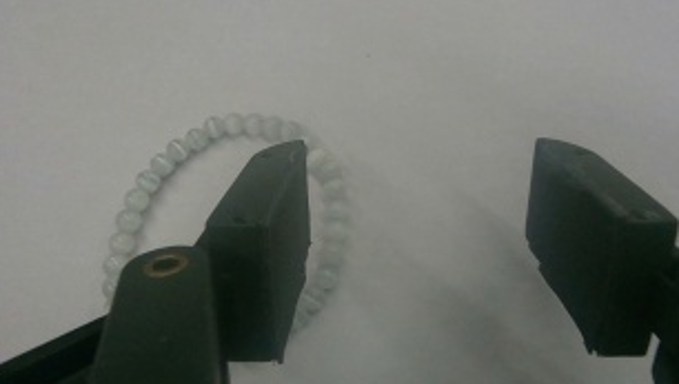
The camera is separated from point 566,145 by four inches.
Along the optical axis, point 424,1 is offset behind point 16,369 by four inches.
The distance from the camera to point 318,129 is six inches.
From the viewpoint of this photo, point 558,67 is six inches away.
